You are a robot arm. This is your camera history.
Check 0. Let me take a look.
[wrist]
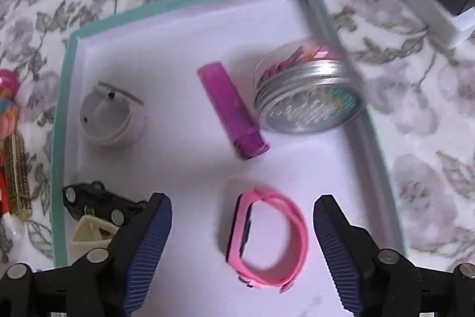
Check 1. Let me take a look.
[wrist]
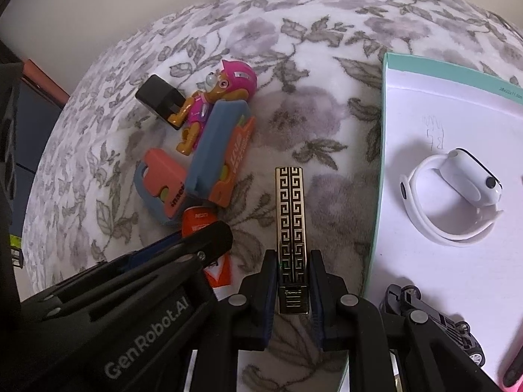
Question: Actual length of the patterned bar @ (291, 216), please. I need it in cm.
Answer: approx. 8.0 cm

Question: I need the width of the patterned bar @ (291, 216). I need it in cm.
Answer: approx. 1.5 cm

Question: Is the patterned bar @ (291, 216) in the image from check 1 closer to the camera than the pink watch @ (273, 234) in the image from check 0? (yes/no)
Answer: yes

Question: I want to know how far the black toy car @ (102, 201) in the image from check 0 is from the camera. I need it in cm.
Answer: approx. 17.5 cm

